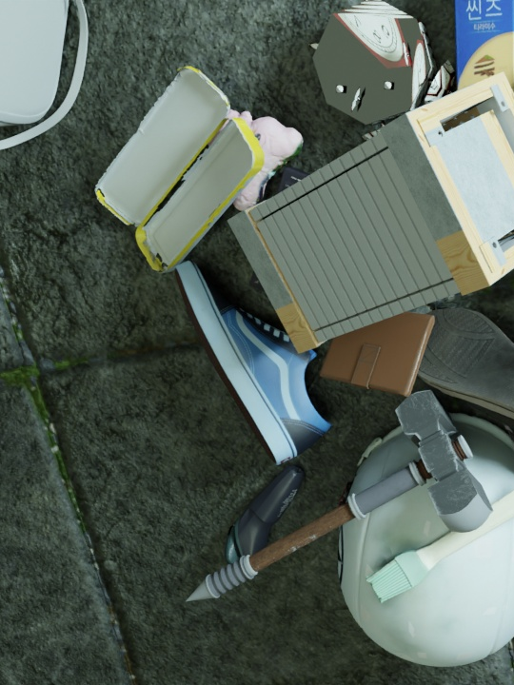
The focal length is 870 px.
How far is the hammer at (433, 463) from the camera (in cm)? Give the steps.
Edge pixels: (197, 601), (432, 391)
Physical span across the view ≈ 30.7 cm
Span in the image = sqrt((432 - 197)^2 + (601 - 391)^2) = 315 px
Depth = focal length * physical span / span in the image = 870 * 30.7 / 315 = 84.8 cm
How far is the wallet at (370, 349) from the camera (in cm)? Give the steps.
Edge pixels: (326, 354), (423, 354)
Physical span across the view ≈ 10.1 cm
Span in the image = 423 - 326 = 97 px
Depth = focal length * physical span / span in the image = 870 * 10.1 / 97 = 90.6 cm
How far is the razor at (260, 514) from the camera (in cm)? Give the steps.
Edge pixels: (298, 464), (228, 563)
Physical span across the view ≈ 14.1 cm
Span in the image = sqrt((298 - 228)^2 + (563 - 464)^2) = 121 px
Depth = focal length * physical span / span in the image = 870 * 14.1 / 121 = 101.4 cm
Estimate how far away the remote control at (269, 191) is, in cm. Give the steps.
Edge pixels: (296, 166), (250, 283)
Physical span across the view ≈ 13.4 cm
Span in the image = sqrt((296 - 250)^2 + (283 - 166)^2) = 126 px
Depth = focal length * physical span / span in the image = 870 * 13.4 / 126 = 92.5 cm
